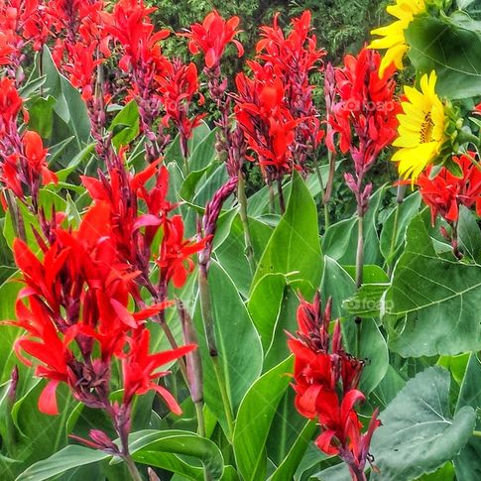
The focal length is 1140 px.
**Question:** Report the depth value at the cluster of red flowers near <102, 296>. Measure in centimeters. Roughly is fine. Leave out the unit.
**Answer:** 104

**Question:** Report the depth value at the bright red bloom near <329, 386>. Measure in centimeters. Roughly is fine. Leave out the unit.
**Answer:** 108

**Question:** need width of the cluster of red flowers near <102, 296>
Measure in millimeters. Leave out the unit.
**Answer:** 171

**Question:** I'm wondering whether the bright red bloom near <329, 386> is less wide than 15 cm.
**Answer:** yes

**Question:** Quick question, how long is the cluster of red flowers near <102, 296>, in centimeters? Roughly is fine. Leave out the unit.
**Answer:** 27

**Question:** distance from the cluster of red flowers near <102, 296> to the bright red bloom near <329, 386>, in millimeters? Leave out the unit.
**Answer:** 229

